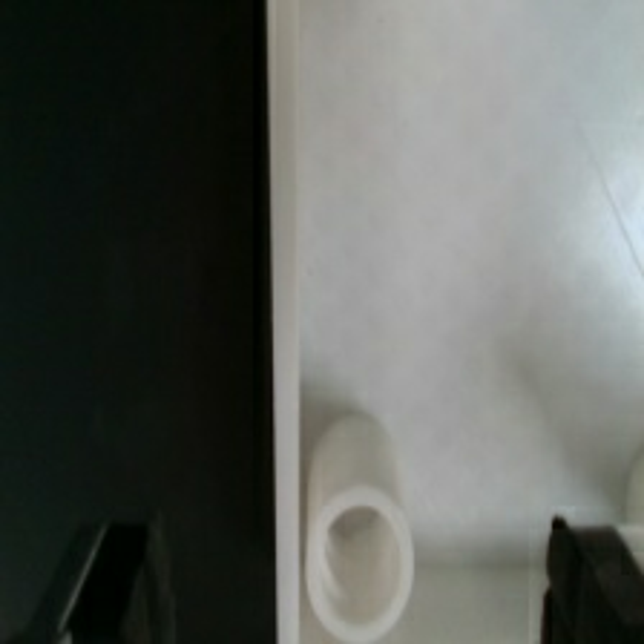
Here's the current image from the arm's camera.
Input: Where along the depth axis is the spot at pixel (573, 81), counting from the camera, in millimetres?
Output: 136 millimetres
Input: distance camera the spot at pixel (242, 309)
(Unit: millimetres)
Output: 152 millimetres
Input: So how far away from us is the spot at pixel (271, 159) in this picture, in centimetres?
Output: 11.4 centimetres
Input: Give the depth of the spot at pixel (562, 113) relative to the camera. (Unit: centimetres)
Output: 13.8 centimetres
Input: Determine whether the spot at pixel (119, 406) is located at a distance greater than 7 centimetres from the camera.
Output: yes
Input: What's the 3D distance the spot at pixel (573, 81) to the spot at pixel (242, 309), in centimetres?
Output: 11.0 centimetres
